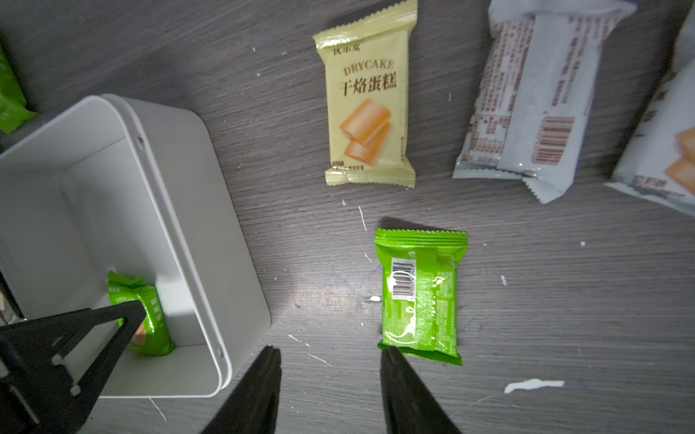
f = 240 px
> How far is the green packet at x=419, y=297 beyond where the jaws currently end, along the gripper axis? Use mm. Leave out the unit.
54
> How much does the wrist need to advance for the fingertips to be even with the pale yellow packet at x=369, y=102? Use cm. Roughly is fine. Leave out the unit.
9
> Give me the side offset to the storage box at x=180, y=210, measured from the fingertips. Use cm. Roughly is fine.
9 left
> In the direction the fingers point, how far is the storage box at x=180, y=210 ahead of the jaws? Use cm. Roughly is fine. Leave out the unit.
6
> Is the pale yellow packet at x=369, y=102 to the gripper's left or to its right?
right
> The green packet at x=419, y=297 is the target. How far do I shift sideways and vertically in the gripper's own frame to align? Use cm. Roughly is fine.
5 right and 2 down
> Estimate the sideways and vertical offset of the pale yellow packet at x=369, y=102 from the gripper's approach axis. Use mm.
16 right and 81 up
